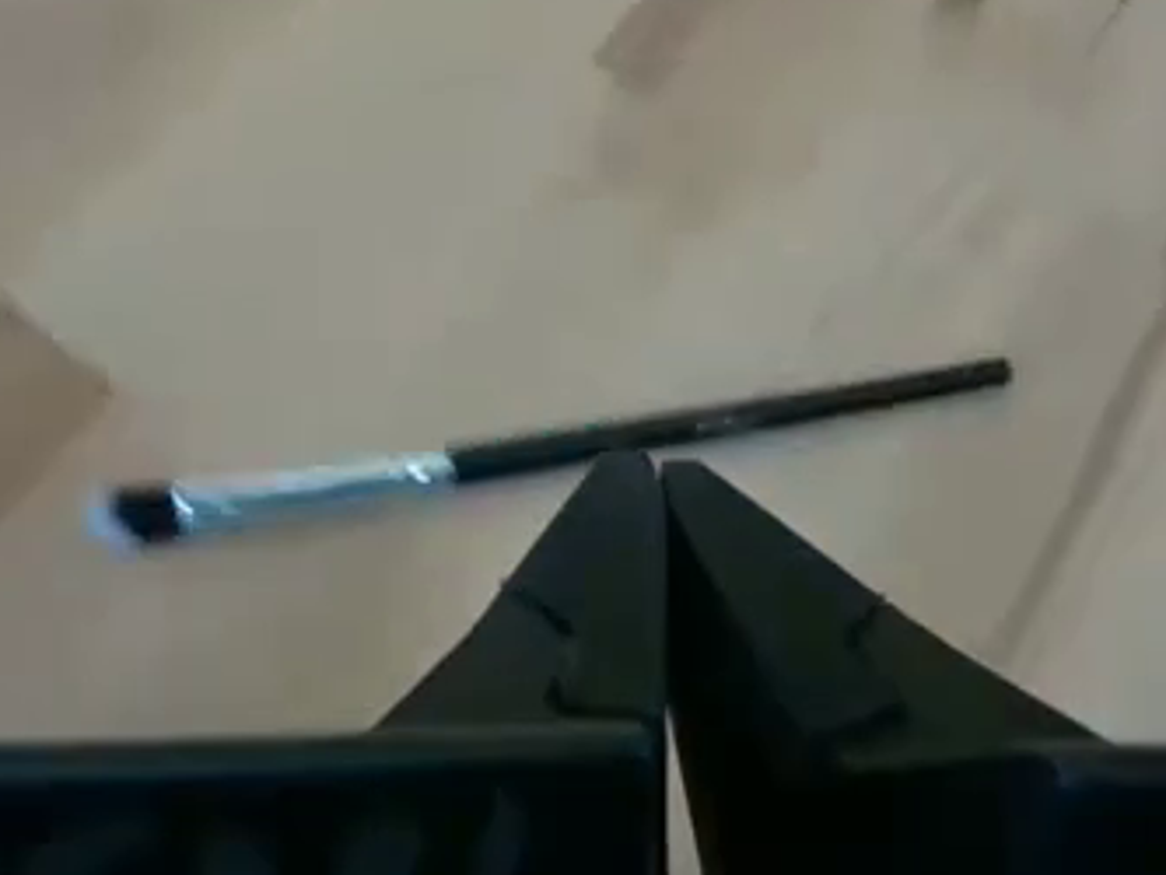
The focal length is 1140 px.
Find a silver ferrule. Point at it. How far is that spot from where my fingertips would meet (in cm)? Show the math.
Where the fingertips would meet: pixel (672, 506), depth ≈ 11.0 cm
Silver ferrule: pixel (225, 505), depth ≈ 17.3 cm
Forward = object depth − fingertip depth = 17.3 − 11.0 = 6.3 cm
Right of the fingertips ≈ -6.2 cm
Down from the fingertips ≈ 1.1 cm
Total distance = √(forward² + right² + down²) = √(6.3² + (-6.2)² + 1.1²) = 8.9 cm
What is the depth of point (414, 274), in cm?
18.8
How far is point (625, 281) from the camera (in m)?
0.195
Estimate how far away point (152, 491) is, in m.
0.171
